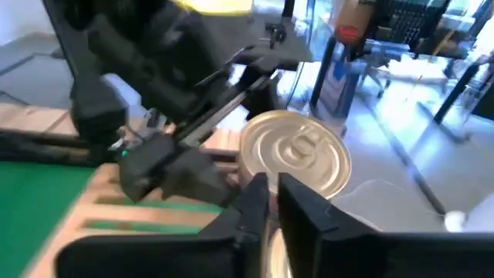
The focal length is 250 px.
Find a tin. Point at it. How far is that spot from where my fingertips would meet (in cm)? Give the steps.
Where the fingertips would meet: at (273, 182), depth ≈ 10.9 cm
Tin: at (295, 154), depth ≈ 16.7 cm
Forward = object depth - fingertip depth = 16.7 - 10.9 = 5.8 cm
Right of the fingertips ≈ 2.0 cm
Down from the fingertips ≈ -0.8 cm
Distance = √(forward² + right² + down²) = √(5.8² + 2.0² + (-0.8)²) = 6.2 cm
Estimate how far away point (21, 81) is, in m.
2.31
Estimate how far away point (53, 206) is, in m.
0.42
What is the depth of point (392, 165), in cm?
201.7
